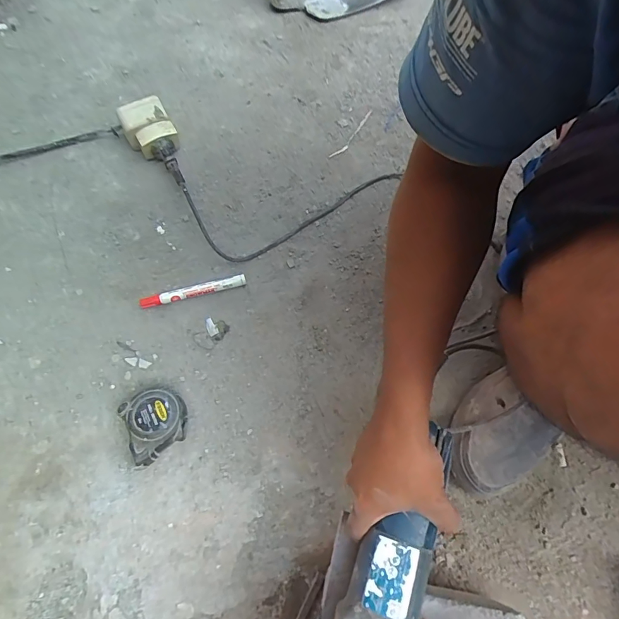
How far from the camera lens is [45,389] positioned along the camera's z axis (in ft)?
1.768

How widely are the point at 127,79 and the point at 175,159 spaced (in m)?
0.218

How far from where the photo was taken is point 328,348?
583 mm

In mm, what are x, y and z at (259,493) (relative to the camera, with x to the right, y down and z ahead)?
(-60, 223, 505)

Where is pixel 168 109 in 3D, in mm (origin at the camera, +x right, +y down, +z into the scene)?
(-235, -334, 698)

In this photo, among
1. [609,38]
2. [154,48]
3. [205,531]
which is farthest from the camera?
[154,48]

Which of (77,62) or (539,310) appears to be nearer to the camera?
(539,310)

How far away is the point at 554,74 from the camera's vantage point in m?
0.227

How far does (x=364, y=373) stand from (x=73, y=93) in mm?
655

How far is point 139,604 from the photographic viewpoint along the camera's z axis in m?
0.447

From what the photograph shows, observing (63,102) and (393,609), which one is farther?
(63,102)

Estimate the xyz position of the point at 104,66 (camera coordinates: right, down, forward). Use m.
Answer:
(-0.362, -0.430, 0.737)

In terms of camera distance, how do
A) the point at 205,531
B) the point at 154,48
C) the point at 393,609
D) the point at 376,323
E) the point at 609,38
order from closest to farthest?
1. the point at 609,38
2. the point at 393,609
3. the point at 205,531
4. the point at 376,323
5. the point at 154,48

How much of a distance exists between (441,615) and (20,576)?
44.8cm

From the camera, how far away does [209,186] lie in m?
0.672

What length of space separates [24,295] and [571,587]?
78.6 centimetres

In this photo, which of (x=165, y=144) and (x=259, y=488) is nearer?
(x=259, y=488)

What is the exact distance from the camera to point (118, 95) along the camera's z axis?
712 mm

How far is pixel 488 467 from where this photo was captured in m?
0.490

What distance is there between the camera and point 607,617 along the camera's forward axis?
0.471 metres

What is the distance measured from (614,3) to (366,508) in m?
0.368

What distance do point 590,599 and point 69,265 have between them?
784 millimetres

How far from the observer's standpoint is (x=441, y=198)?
338mm
